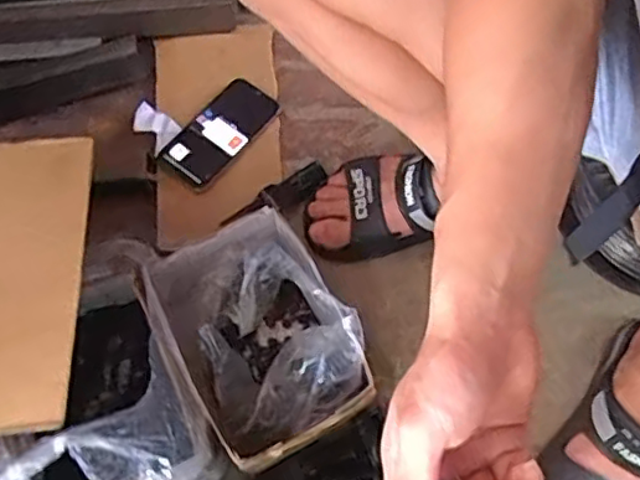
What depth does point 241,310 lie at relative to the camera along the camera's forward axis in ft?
2.285

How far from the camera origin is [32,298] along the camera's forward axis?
60.0cm

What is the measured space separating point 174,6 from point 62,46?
0.143 metres

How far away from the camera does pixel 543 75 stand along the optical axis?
38.5cm

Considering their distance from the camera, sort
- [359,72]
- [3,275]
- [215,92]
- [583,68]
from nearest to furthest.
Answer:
[583,68]
[359,72]
[3,275]
[215,92]

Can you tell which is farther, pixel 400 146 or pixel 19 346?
pixel 400 146

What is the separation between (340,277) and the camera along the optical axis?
2.470 feet

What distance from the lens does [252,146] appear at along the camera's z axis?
0.811 m

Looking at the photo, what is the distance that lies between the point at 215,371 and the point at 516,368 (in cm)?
32.6

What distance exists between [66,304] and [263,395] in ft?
0.633

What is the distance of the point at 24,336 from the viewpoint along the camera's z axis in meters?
0.585

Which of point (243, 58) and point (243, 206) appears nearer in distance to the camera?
point (243, 206)

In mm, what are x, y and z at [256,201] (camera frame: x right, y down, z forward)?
(-70, -42, 780)

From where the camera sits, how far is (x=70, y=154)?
64.2 centimetres

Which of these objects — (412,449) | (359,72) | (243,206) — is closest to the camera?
(412,449)

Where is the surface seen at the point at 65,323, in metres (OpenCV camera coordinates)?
(-0.212, 0.069, 0.588)

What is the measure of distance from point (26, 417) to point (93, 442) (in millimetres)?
55

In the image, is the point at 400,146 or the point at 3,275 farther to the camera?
the point at 400,146

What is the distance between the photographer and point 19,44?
2.841 feet

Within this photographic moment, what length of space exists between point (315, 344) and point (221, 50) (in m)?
0.410

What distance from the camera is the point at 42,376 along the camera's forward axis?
564 millimetres

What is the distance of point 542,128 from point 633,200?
0.183m

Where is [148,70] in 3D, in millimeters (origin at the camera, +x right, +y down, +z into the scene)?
(-207, -205, 855)
